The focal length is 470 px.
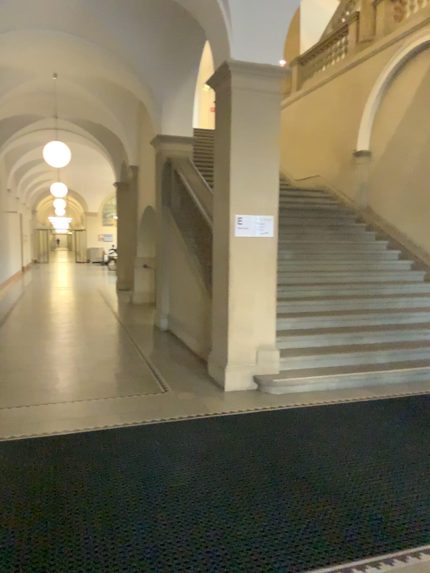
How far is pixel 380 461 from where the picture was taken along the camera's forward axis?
132 inches

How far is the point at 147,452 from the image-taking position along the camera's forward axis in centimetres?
345

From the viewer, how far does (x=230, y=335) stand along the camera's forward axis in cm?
486

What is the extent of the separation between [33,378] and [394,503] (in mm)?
3572

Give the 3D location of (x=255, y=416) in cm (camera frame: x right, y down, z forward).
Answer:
(36, 120, 417)

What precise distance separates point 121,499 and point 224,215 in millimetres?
2926

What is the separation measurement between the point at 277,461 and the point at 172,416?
1.16 m

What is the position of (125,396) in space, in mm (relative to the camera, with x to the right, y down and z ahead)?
(-859, 1125, 4582)

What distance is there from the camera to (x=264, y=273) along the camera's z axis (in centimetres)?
492

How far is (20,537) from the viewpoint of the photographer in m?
2.47

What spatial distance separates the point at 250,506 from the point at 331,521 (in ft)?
1.51

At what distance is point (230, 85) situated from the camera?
4.66 meters

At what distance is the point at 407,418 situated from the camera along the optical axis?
419 cm

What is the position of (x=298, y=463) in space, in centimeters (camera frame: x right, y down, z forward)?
(59, 128, 331)

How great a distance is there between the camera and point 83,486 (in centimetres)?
297

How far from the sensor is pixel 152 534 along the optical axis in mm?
2504

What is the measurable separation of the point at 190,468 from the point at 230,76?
141 inches
